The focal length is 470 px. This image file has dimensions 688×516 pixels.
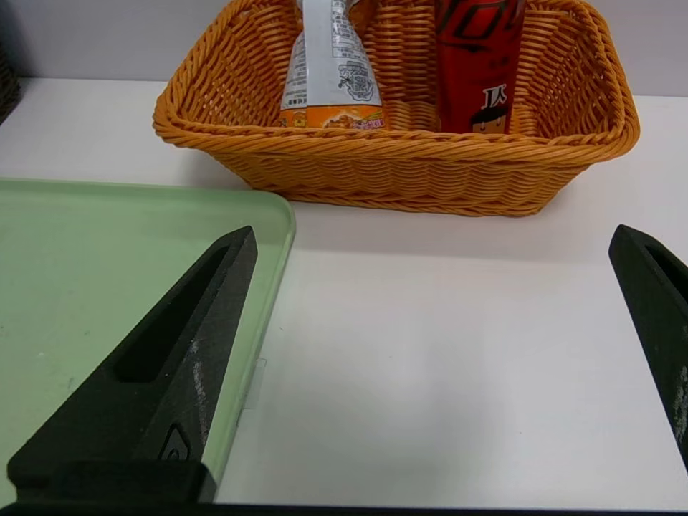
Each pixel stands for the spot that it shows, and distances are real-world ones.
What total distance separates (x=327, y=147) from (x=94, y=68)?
0.36 meters

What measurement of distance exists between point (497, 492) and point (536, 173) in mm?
177

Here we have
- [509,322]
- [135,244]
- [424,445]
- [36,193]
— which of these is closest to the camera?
[424,445]

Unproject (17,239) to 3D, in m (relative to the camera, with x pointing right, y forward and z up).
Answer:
(-0.235, 0.362, 0.013)

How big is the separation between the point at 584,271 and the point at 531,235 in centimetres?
4.4

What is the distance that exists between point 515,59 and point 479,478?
25.6cm

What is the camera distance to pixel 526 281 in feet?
0.98

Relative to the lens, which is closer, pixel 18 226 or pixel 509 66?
pixel 509 66

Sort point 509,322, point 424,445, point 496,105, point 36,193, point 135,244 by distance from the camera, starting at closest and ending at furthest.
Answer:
point 424,445 < point 509,322 < point 496,105 < point 135,244 < point 36,193

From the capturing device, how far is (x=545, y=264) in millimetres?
305

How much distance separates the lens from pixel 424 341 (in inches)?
10.95

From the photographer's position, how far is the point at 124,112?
464 millimetres

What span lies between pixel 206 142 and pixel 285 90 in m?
0.08

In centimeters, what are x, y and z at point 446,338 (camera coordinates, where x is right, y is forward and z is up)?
(6.2, 27.8, -4.9)

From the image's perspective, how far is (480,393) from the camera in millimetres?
253

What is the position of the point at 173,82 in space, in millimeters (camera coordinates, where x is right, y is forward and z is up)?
(-108, 311, 112)

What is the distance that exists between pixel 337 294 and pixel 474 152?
0.12 m

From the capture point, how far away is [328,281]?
1.031ft

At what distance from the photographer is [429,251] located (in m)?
0.32

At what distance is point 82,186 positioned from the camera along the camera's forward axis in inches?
15.06

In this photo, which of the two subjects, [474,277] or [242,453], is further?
[474,277]

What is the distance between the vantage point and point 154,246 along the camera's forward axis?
13.59 inches

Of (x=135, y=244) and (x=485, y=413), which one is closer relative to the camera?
(x=485, y=413)
